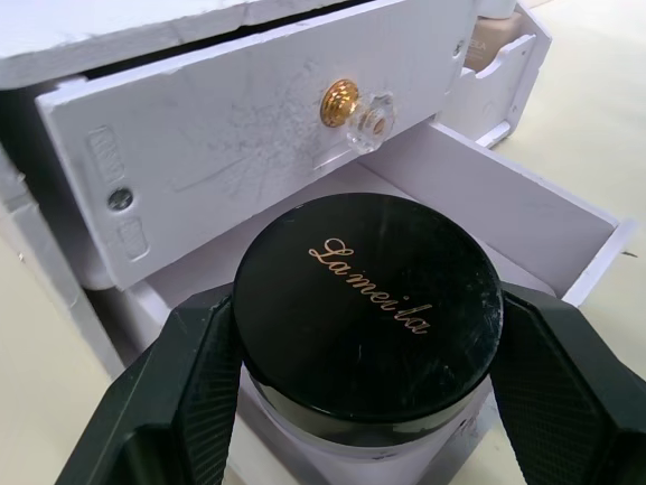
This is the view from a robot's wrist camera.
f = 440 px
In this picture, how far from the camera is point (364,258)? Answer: Its depth is about 8.4 cm.
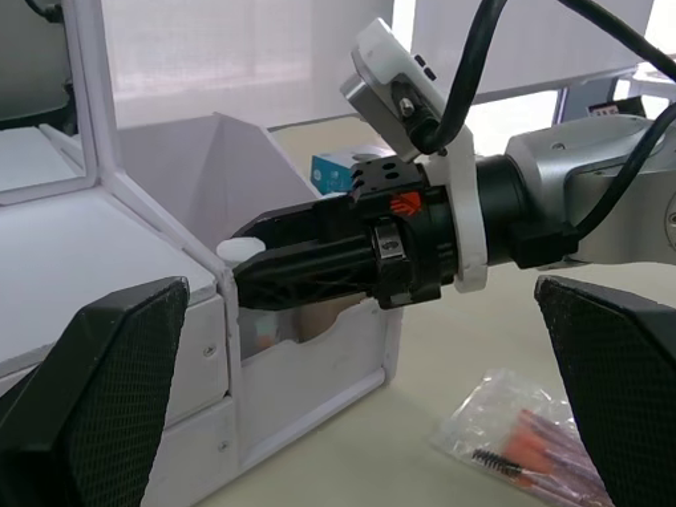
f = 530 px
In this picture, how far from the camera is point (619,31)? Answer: Its depth is about 19.9 cm.
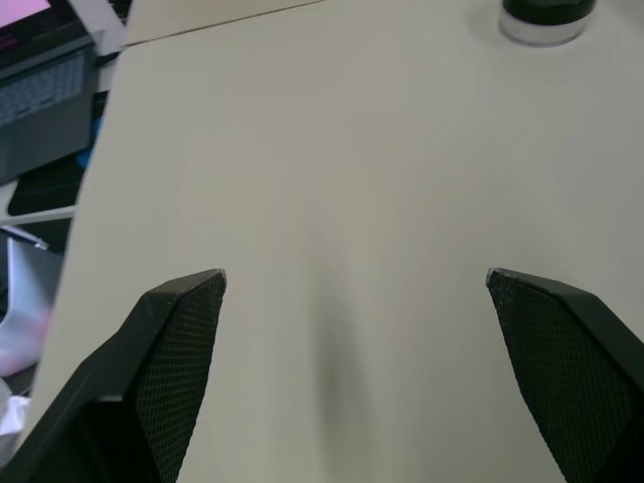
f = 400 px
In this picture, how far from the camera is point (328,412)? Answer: Its depth is about 15.8 cm.
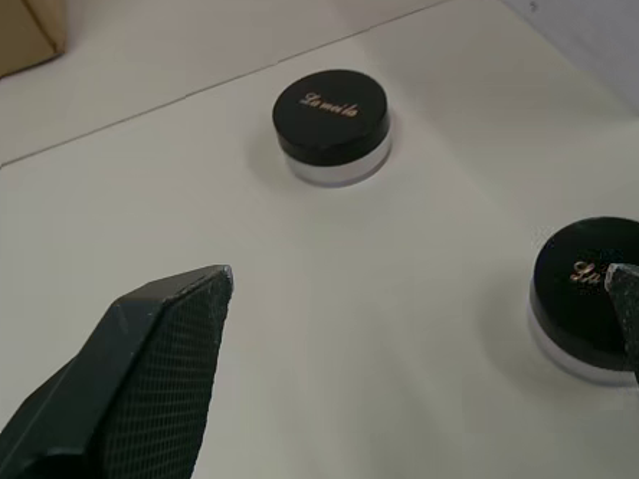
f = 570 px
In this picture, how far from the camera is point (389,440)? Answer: Its depth is about 18.6 cm.
